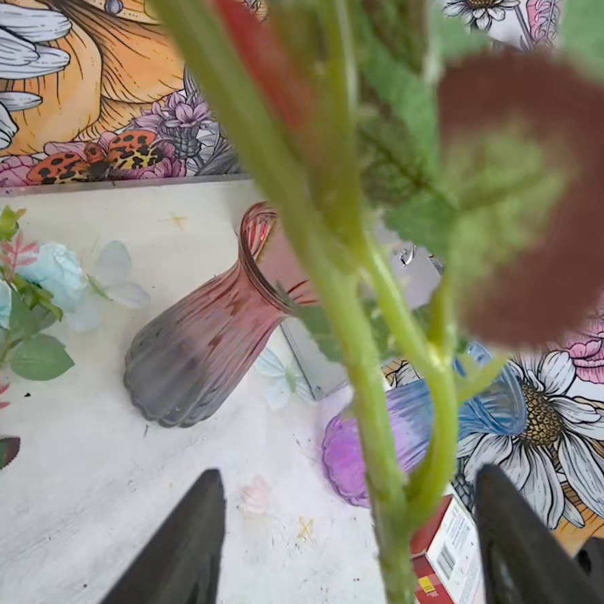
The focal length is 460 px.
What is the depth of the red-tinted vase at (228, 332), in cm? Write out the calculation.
Actual span ~ 8.0 cm
Edge pixels: (188, 293), (256, 359)
Span in pixels = sqrt((256 - 188)**2 + (359 - 293)**2) = 95 px
Depth = focal length * actual span / span in pixels = 460 * 8.0 / 95 = 38.7 cm
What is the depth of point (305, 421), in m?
0.559
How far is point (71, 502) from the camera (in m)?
0.359
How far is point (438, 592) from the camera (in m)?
0.505
